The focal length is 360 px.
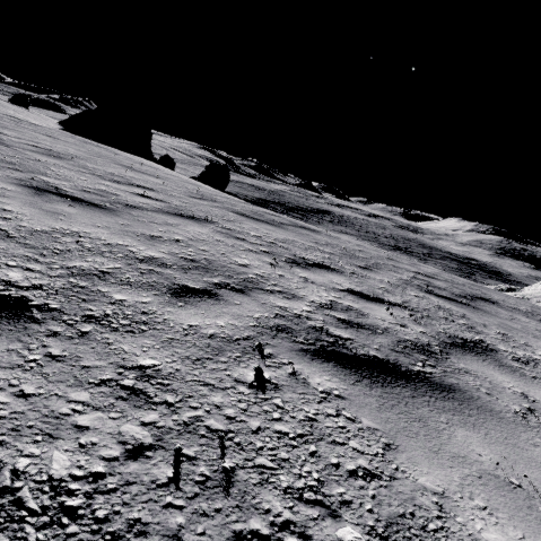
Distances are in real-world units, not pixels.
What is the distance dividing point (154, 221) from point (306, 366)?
317cm

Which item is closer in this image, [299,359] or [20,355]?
[20,355]

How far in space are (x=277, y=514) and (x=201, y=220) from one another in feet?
16.1

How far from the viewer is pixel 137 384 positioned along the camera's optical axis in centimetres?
154

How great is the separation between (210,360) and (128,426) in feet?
2.09

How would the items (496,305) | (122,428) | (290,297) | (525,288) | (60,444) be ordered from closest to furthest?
(60,444)
(122,428)
(290,297)
(496,305)
(525,288)

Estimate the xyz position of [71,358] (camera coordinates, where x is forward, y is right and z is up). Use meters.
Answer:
(1.57, -0.89, -0.39)

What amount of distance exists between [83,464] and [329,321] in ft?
7.31

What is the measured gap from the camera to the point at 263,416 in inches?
63.3

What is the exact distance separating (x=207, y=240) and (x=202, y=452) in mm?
3431

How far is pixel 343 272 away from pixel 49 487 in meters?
4.62

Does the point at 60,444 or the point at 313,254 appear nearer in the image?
the point at 60,444

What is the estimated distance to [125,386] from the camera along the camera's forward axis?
151 cm

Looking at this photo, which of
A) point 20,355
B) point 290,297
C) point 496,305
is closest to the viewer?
point 20,355

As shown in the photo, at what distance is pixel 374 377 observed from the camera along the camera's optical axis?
2.31 meters

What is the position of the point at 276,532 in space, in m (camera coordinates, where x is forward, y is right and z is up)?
(1.10, 0.02, -0.81)

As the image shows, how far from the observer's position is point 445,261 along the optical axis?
5899cm

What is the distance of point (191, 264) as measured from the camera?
3365mm

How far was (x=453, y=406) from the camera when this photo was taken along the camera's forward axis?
227 cm

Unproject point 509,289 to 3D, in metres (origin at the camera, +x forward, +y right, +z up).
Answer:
(25.15, 16.24, -1.35)

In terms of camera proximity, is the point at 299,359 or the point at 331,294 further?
the point at 331,294

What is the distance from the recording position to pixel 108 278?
251 centimetres

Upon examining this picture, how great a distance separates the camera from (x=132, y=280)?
8.52ft
